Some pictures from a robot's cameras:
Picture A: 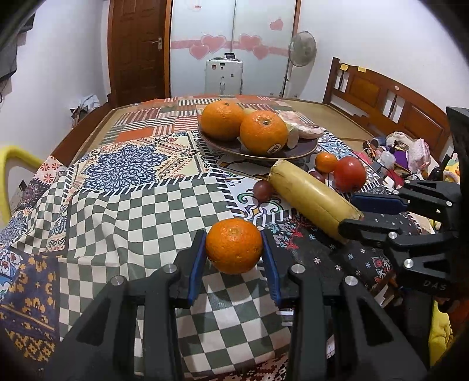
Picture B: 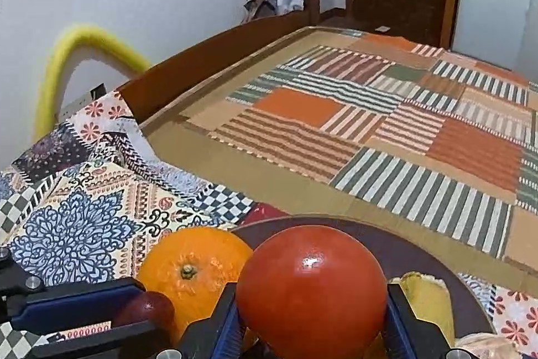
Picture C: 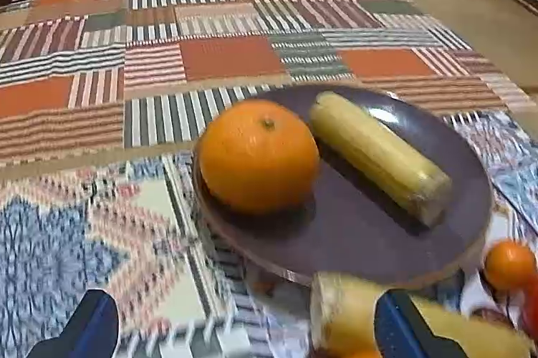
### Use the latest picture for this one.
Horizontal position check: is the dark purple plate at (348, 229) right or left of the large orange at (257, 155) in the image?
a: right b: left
a

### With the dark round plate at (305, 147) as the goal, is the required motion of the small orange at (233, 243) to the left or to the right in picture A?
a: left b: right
b

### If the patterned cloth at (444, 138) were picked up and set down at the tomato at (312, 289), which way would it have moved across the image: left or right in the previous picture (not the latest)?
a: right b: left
b

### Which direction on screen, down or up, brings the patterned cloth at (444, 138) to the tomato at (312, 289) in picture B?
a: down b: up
a

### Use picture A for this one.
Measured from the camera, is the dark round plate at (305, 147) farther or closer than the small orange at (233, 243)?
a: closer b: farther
b

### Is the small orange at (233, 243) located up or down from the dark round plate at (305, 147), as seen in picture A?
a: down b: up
a

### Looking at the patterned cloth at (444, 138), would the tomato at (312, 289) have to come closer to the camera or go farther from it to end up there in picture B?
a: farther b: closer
a

